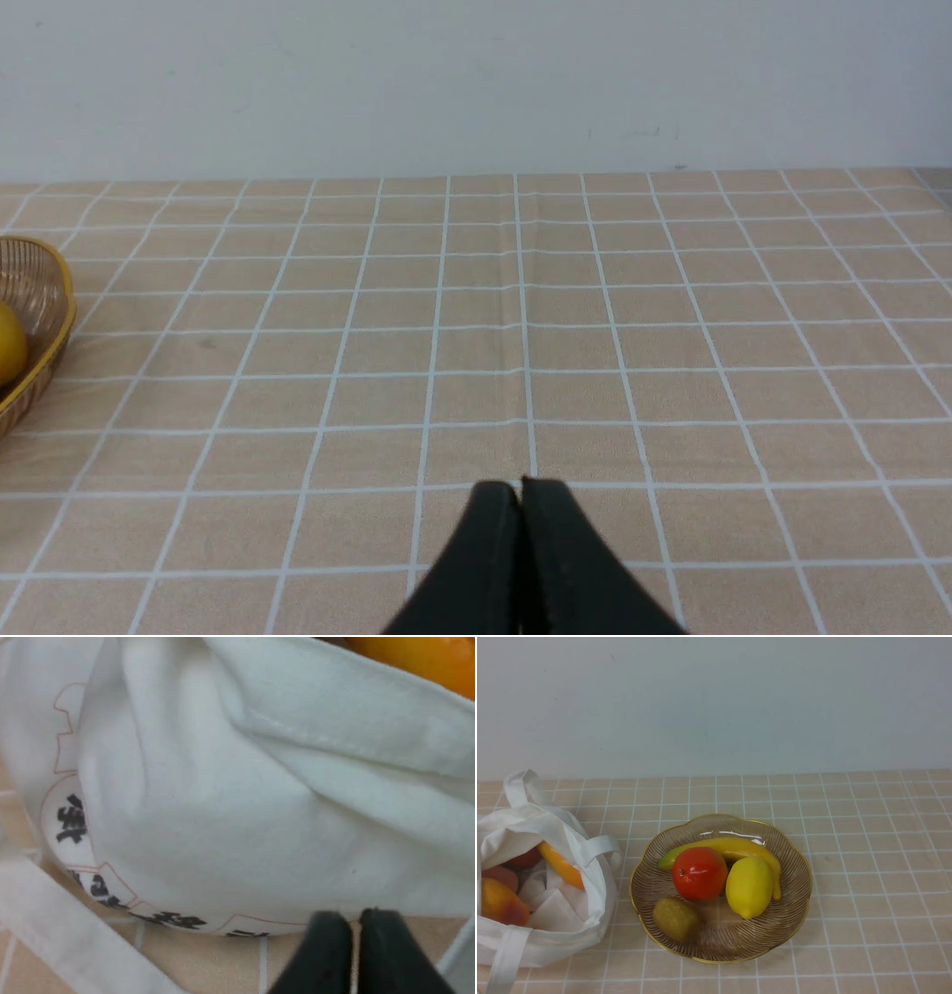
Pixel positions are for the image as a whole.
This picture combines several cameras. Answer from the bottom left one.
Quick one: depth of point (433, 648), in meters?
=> 0.266 m or so.
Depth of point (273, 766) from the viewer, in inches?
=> Looks like 7.2 in.
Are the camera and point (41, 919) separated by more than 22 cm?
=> Yes.
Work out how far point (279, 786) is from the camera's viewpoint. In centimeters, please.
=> Roughly 18.3 cm.
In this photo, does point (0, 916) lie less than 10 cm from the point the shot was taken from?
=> No.
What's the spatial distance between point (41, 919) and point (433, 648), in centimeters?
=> About 17.8 cm apart.
